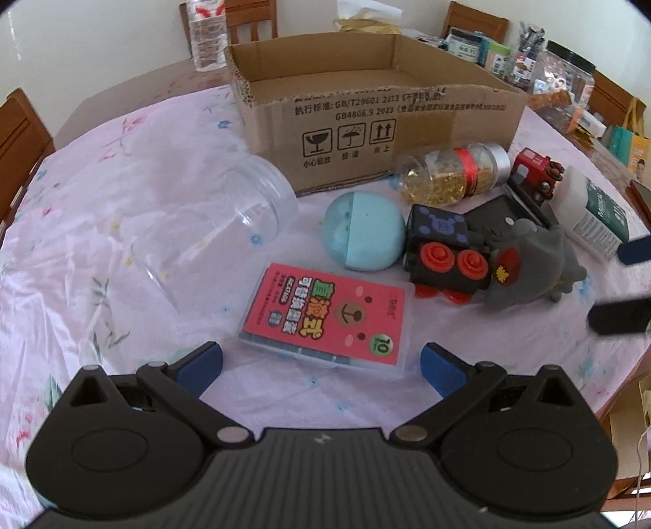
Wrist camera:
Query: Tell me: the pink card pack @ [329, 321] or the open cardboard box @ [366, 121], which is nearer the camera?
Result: The pink card pack
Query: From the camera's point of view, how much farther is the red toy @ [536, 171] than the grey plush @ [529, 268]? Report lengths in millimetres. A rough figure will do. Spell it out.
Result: Eighty-two millimetres
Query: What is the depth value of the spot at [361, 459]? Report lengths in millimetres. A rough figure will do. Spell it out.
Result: Fifty-three millimetres
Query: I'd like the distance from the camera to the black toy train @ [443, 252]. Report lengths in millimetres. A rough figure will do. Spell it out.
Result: One hundred fifty-one millimetres
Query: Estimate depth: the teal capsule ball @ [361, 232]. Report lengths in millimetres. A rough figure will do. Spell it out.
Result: One hundred sixty-eight millimetres
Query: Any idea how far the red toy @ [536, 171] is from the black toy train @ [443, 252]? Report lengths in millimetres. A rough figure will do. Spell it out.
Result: One hundred sixty-five millimetres
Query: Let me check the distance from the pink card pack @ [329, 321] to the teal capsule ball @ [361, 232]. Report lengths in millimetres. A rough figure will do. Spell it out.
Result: Fifty-four millimetres
